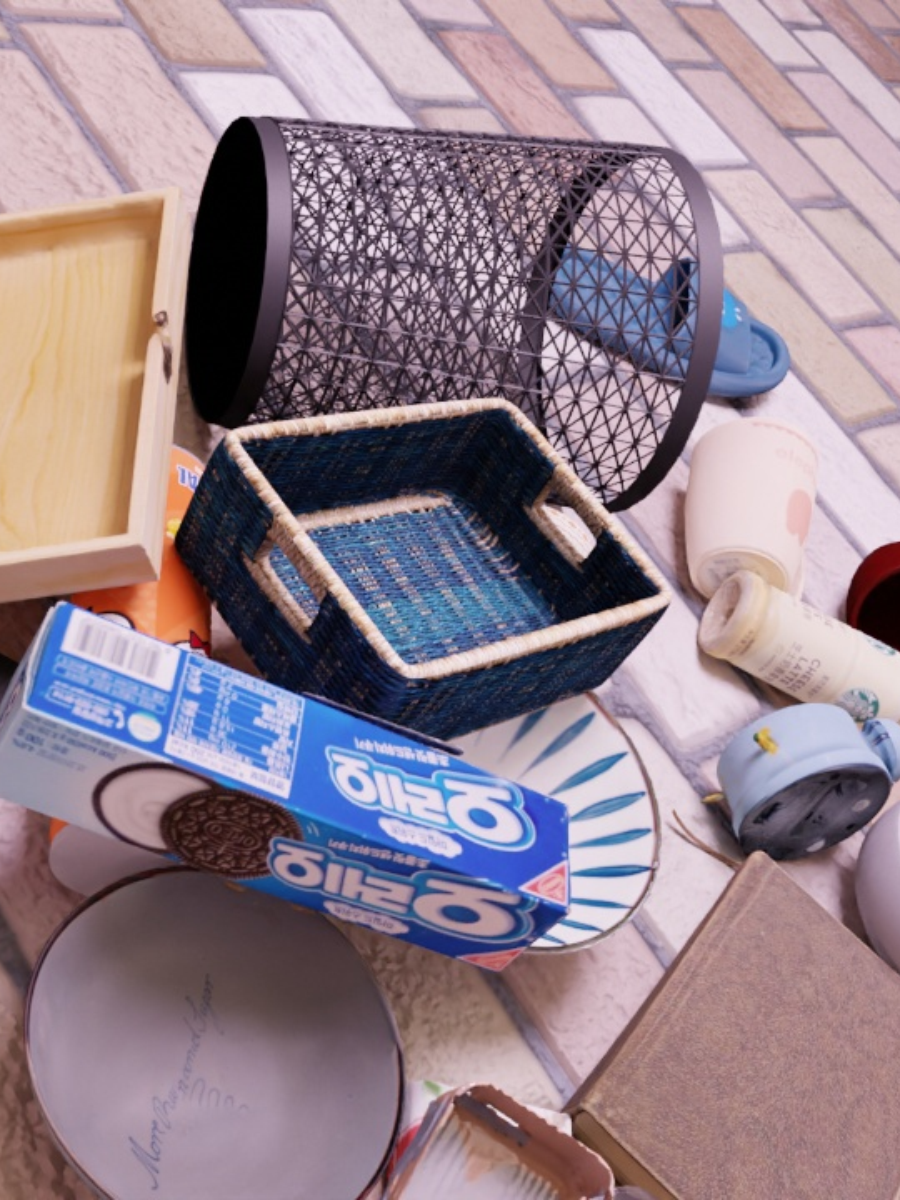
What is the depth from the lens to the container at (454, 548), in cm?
69.9
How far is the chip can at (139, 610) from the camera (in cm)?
67.4
